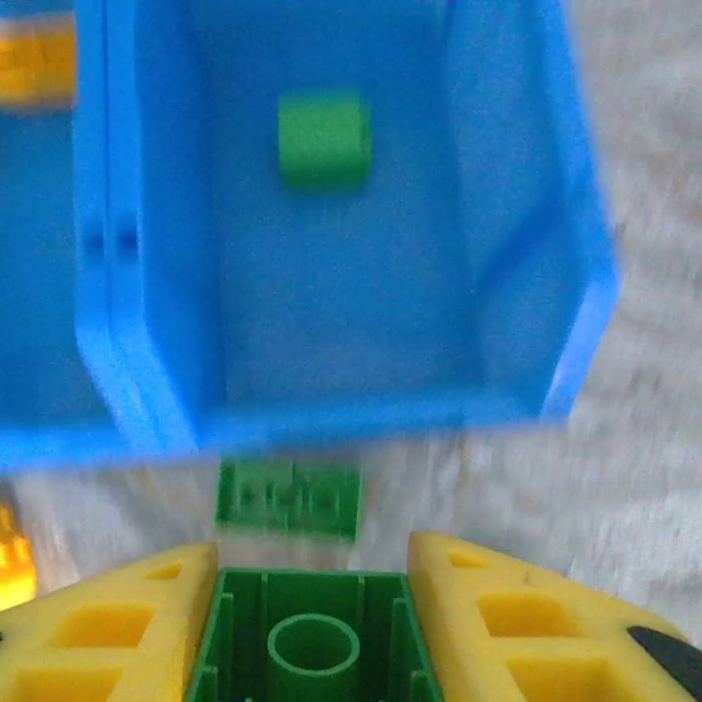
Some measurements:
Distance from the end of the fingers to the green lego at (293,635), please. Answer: about 1.3 cm
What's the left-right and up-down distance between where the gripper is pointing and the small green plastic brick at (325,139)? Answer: right 0.9 cm, up 4.8 cm
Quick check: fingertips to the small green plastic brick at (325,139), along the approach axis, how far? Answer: about 21.4 cm
